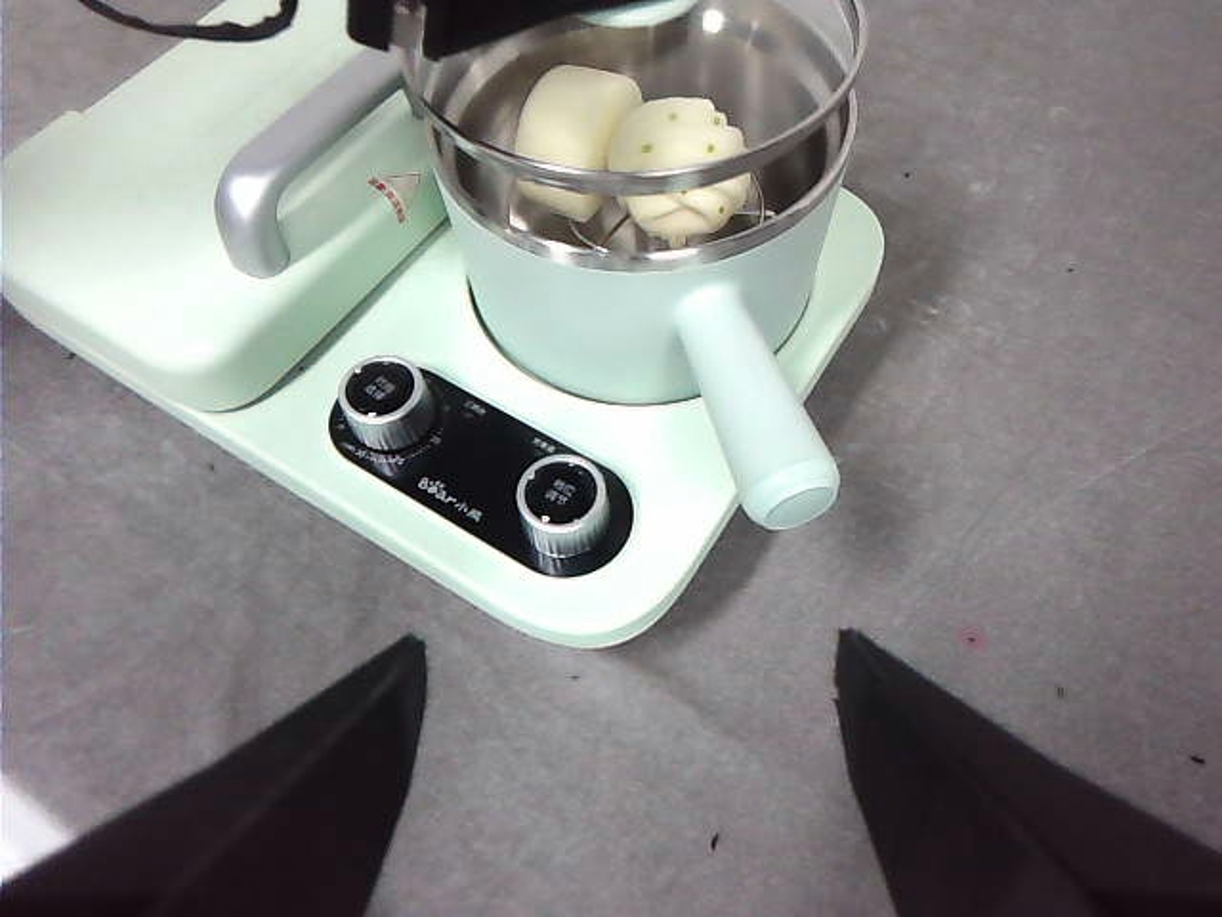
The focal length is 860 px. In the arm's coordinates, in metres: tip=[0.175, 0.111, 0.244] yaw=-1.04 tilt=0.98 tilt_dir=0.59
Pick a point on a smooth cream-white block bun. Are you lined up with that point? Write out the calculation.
Smooth cream-white block bun: at (575, 109)
Going straight down, the gripper lands at: (671, 897)
Error right in the image ~ -0.028 m
Error up in the image ~ 0.254 m
Image right, in the arm's axes = (cos(yaw), sin(yaw)) = (cos(-1.04), sin(-1.04)) = (0.506, -0.862)
Image up, in the arm's axes = (-sin(yaw), cos(yaw)) = (0.862, 0.506)
Move = error right * image right + error up * image up = -0.028 * (0.506, -0.862) + 0.254 * (0.862, 0.506) = (0.205, 0.153) m
Target = tip + move = (0.175, 0.111) + (0.205, 0.153) = (0.380, 0.264) m
Length of the move = sqrt(0.205**2 + 0.153**2) = 0.256 m
Lined up (within 0.02 m)? 0.256 >= 0.02, so no
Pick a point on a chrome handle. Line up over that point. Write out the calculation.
Chrome handle: at (256, 176)
Going straight down, the gripper lands at: (671, 897)
Error right in the image ~ -0.146 m
Error up in the image ~ 0.221 m
Image right, in the arm's axes = (cos(yaw), sin(yaw)) = (cos(-1.04), sin(-1.04)) = (0.506, -0.862)
Image up, in the arm's axes = (-sin(yaw), cos(yaw)) = (0.862, 0.506)
Move = error right * image right + error up * image up = -0.146 * (0.506, -0.862) + 0.221 * (0.862, 0.506) = (0.117, 0.238) m
Target = tip + move = (0.175, 0.111) + (0.117, 0.238) = (0.292, 0.349) m
Length of the move = sqrt(0.117**2 + 0.238**2) = 0.265 m
Lined up to begin with (within 0.02 m)? 0.265 >= 0.02, so no
